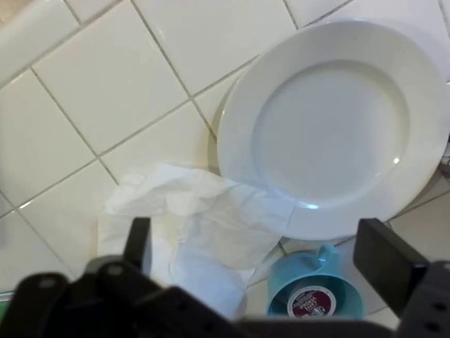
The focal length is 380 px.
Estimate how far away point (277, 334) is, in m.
0.09
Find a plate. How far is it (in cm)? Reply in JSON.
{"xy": [333, 129], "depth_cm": 36.9}
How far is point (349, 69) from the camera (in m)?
0.34
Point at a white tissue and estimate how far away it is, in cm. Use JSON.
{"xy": [220, 220], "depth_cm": 41.1}
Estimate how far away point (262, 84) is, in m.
0.34
